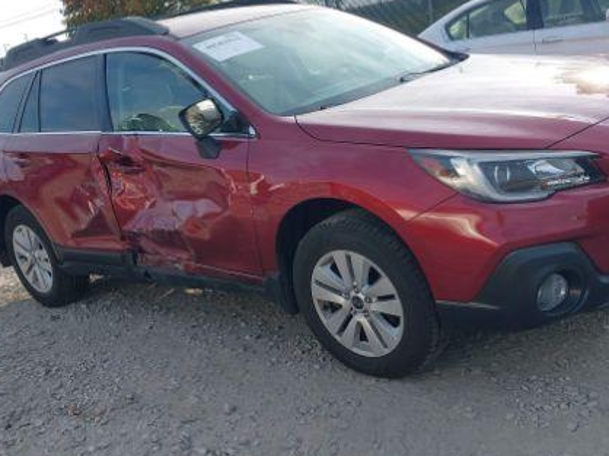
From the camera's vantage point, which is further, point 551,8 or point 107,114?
point 551,8

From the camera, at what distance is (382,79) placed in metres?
4.27

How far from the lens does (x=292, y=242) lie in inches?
150

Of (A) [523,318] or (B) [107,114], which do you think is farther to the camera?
(B) [107,114]

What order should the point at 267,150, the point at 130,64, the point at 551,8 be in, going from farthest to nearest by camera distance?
the point at 551,8, the point at 130,64, the point at 267,150

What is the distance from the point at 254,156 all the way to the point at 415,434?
4.75ft

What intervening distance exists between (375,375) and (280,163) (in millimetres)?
1062

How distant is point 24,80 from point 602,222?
397 cm

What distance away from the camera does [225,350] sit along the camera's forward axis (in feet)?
14.4

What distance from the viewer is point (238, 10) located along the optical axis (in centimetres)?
485

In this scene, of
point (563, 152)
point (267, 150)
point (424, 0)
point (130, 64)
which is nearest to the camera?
point (563, 152)

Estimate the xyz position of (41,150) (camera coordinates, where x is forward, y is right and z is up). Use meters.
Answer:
(5.04, -1.66, 0.49)

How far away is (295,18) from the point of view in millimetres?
4753

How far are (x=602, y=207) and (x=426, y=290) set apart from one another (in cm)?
76

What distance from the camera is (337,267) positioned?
3.55m

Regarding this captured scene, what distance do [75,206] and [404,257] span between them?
245 cm

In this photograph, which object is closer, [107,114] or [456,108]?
[456,108]

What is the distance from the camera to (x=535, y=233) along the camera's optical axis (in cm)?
301

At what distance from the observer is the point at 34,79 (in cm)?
529

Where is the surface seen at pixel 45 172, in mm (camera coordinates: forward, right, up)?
(5043, -1632, 349)

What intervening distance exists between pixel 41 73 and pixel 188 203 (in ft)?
5.98

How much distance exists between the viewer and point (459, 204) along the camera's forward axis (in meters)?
3.09

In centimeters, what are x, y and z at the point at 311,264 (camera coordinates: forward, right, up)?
(362, 3, -17)
